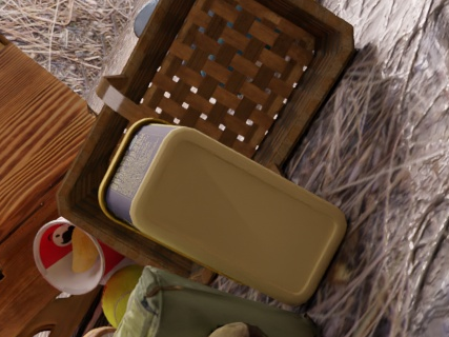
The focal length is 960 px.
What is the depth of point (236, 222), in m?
0.583
